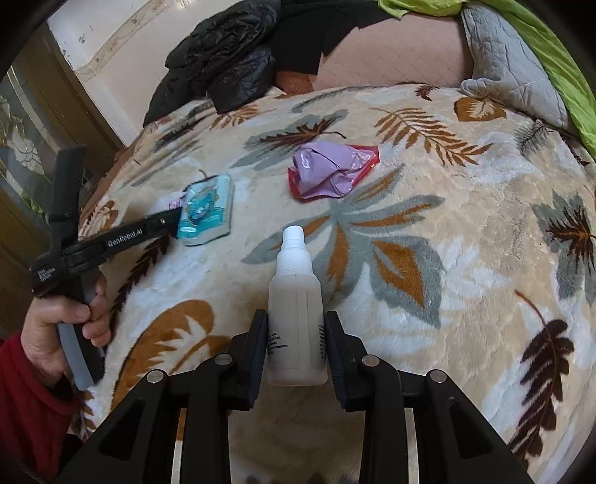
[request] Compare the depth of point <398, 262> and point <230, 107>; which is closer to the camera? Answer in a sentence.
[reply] It looks like point <398, 262> is nearer.
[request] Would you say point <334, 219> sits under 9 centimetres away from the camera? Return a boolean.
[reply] false
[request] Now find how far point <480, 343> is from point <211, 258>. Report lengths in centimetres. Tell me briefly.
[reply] Somewhere around 22 centimetres.
